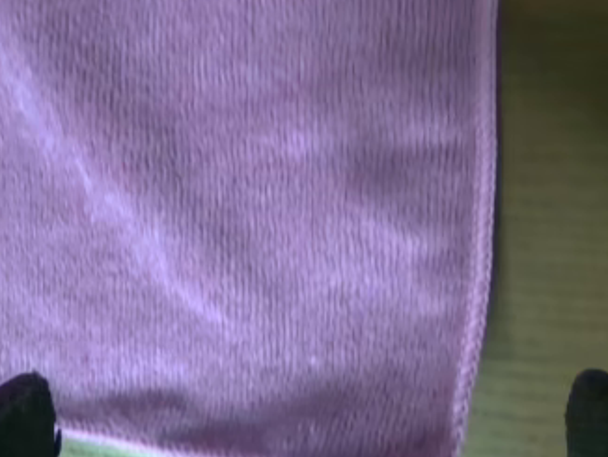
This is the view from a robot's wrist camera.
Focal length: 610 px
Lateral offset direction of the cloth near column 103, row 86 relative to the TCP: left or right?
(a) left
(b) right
a
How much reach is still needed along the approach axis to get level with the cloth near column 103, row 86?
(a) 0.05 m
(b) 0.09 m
b
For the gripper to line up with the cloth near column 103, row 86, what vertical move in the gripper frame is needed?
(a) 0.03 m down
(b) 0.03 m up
b
